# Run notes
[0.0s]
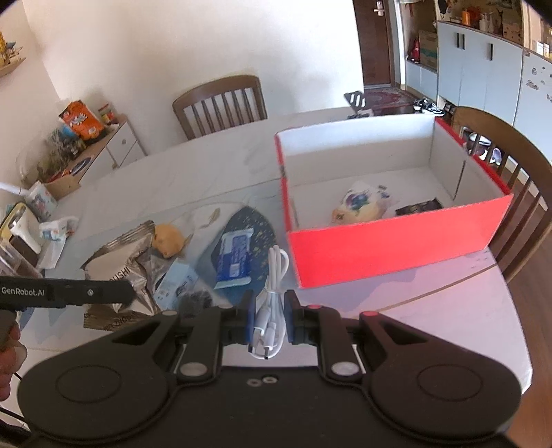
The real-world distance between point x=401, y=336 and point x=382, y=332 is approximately one centimetre.
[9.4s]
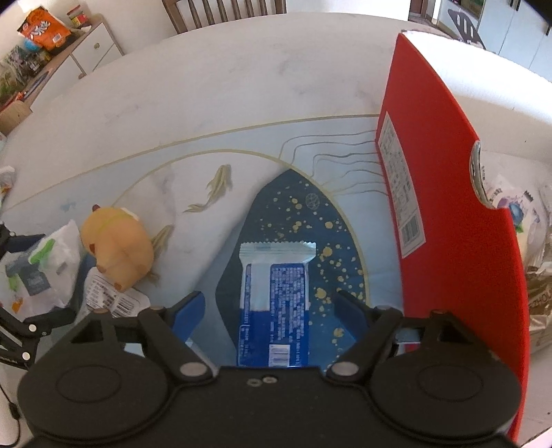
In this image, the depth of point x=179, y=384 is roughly five centimetres.
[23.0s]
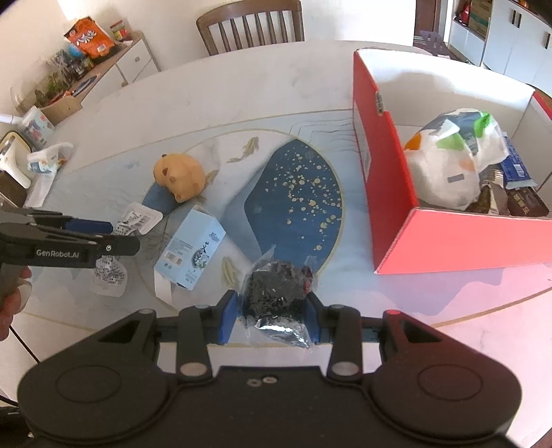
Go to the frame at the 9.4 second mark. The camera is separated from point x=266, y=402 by four centimetres.
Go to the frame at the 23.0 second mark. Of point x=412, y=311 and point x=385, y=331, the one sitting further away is point x=412, y=311.
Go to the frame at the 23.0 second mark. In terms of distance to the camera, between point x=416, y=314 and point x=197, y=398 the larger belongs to point x=416, y=314.
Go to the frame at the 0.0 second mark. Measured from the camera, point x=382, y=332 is seven centimetres away.
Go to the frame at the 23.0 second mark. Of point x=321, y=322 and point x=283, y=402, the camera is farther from point x=321, y=322.
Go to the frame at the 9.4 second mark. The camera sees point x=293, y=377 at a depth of five centimetres.
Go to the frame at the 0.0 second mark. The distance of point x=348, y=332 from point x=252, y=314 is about five centimetres.
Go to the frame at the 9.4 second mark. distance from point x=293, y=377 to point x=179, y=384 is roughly three centimetres
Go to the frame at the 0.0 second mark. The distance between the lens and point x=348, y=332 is eight centimetres.
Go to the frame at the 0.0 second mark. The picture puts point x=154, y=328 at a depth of eight centimetres.
